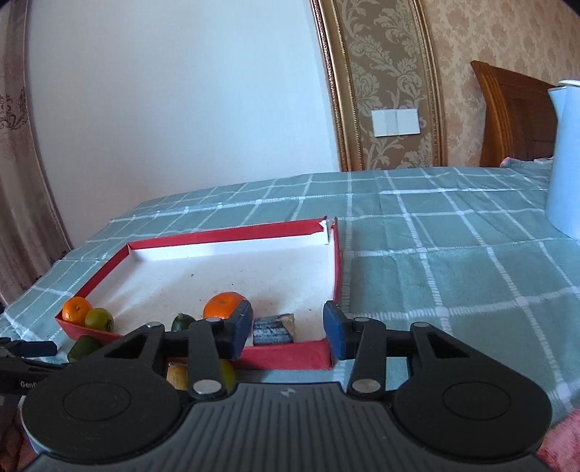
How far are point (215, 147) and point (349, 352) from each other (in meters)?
0.902

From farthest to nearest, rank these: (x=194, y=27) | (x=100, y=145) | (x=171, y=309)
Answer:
(x=100, y=145) → (x=194, y=27) → (x=171, y=309)

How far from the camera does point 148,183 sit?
90.4cm

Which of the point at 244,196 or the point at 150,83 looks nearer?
the point at 244,196

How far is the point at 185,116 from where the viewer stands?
2.666 ft

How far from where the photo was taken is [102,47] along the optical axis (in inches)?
25.53

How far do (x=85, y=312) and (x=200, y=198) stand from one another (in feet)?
1.543

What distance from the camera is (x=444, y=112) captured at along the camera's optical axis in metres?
0.801

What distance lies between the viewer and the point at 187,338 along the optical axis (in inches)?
3.37

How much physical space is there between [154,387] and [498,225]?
417 mm

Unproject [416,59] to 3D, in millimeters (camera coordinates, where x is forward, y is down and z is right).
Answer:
(681, -612, 431)

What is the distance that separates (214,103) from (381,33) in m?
0.604

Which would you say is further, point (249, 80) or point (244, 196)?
point (249, 80)

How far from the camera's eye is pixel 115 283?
33.6cm

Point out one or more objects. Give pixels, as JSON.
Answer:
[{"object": "pale blue jug", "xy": [566, 156]}]

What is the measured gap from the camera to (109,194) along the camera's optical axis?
0.902m

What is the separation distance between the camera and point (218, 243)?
355mm

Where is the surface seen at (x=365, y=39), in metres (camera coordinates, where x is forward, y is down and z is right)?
(0.654, -0.637, 0.246)
